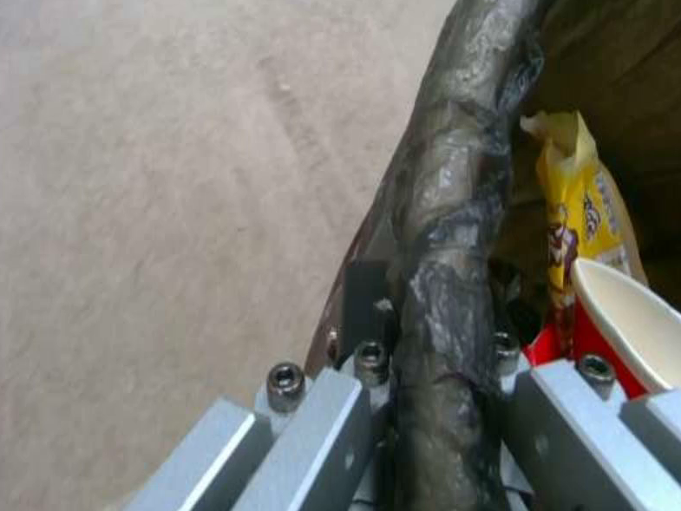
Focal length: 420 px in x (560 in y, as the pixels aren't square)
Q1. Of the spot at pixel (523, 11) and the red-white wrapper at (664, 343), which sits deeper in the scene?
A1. the red-white wrapper at (664, 343)

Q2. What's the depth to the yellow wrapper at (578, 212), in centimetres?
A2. 23.6 centimetres

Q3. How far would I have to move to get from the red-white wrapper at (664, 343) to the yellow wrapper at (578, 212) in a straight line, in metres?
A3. 0.068 metres

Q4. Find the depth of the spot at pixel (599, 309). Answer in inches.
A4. 8.1 inches

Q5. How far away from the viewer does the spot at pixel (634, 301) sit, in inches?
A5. 8.1 inches

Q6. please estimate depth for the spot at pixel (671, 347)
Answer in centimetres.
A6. 18.8 centimetres

